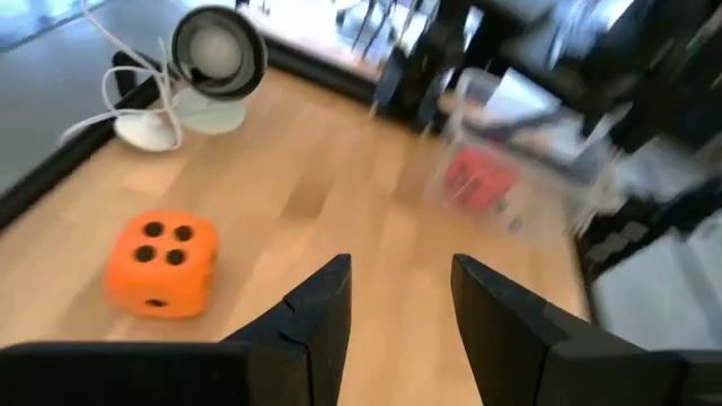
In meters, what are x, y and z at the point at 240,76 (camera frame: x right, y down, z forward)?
(-0.164, -0.174, 0.481)

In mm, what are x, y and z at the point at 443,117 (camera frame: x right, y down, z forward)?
(154, -174, 709)

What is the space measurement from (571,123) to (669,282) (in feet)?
7.391

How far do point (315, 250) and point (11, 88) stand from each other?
1.975m

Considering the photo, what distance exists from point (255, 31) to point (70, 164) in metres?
0.272

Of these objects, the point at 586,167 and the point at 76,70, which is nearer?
the point at 586,167

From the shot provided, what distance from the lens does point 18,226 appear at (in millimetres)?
370

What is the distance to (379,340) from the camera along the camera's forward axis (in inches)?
16.61

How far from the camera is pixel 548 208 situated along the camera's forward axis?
526 mm

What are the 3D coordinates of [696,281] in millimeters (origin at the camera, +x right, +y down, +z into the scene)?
(2104, 469, 2288)

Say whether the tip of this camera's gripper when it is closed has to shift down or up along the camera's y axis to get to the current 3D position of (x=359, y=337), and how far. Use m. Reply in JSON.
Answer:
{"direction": "down", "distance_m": 0.130}

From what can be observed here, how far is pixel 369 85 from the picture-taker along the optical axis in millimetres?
732

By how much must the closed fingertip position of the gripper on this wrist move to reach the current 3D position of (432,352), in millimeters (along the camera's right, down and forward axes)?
(71, 154, 324)

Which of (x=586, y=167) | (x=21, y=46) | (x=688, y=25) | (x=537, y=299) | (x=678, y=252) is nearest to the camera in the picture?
(x=537, y=299)

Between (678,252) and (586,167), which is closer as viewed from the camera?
(586,167)

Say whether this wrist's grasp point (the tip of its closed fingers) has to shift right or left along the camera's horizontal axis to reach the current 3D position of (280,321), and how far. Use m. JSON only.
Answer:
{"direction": "left", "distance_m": 0.025}

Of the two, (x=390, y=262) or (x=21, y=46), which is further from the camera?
(x=21, y=46)

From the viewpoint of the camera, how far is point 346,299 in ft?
0.300

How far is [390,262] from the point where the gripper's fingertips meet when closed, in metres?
0.390

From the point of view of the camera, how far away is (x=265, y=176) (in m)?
0.515

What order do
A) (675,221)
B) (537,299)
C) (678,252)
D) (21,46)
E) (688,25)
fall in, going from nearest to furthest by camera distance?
1. (537,299)
2. (688,25)
3. (675,221)
4. (21,46)
5. (678,252)

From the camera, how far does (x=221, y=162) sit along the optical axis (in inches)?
19.91

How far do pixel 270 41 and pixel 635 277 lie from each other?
2379mm

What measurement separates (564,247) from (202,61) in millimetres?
635

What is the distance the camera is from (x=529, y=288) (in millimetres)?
549

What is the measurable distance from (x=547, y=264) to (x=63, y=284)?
64.1 centimetres

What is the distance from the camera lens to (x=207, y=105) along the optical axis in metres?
0.552
